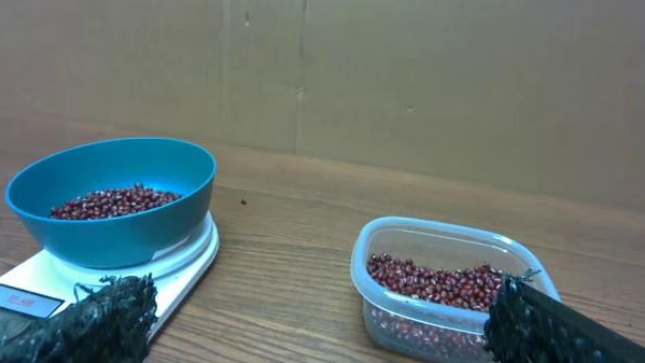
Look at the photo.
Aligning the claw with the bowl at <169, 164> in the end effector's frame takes 184 mm to the left and 92 mm down.
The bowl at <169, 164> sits 358 mm from the gripper's fingertips.
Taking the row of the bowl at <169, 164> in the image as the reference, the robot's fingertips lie below it.
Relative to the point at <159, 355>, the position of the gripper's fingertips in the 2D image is higher.
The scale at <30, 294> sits 320 mm from the gripper's fingertips.
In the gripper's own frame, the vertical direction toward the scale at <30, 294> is down.
